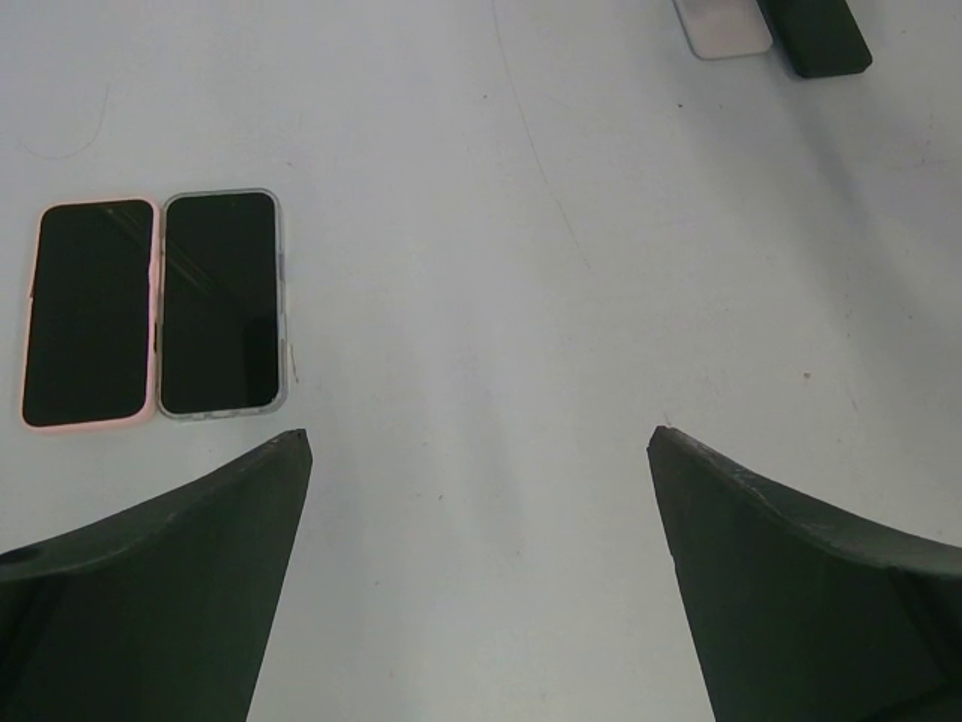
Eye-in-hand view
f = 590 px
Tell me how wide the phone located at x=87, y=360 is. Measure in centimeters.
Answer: 7.4cm.
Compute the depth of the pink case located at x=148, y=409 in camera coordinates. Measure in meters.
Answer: 0.341m.
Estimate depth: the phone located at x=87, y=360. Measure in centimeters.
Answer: 34.6cm.
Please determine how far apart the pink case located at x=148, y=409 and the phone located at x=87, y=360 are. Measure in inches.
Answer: 1.9in.
